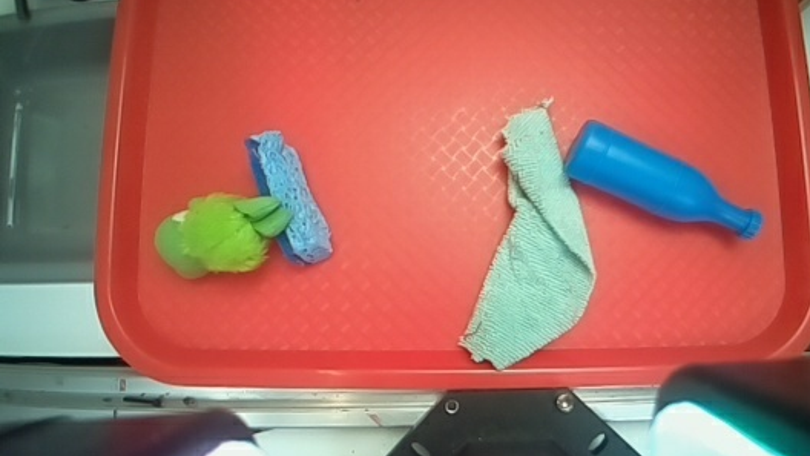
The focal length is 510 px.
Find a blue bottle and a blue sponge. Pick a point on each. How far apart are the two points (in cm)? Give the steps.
Blue bottle: at (660, 181), depth ≈ 26.8 cm
Blue sponge: at (289, 197), depth ≈ 25.9 cm
Difference in the image plane ≈ 19.5 cm
Depth difference = 26.8 − 25.9 = 0.9 cm
Straight-line distance = √(difference in the image plane² + depth difference²) = √(19.5² + 0.9²) = 19.5 cm
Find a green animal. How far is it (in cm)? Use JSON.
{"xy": [223, 237], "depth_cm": 24.6}
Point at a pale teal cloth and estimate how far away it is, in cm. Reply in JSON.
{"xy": [537, 246], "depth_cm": 27.7}
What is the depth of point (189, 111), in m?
0.292
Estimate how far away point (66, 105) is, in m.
0.300
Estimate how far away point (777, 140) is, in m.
0.295
